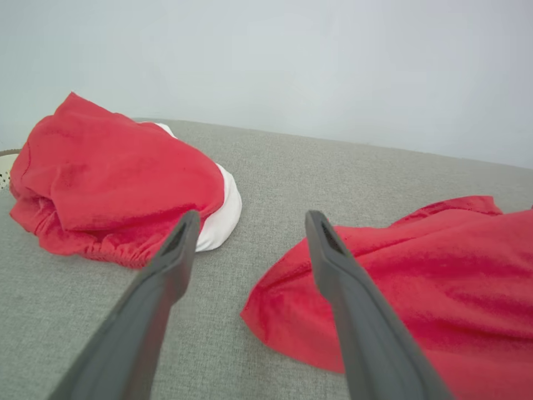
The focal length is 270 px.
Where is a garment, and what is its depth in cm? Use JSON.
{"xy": [109, 179], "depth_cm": 21.2}
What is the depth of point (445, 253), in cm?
17.5
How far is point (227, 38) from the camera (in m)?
0.477
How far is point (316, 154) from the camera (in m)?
0.349
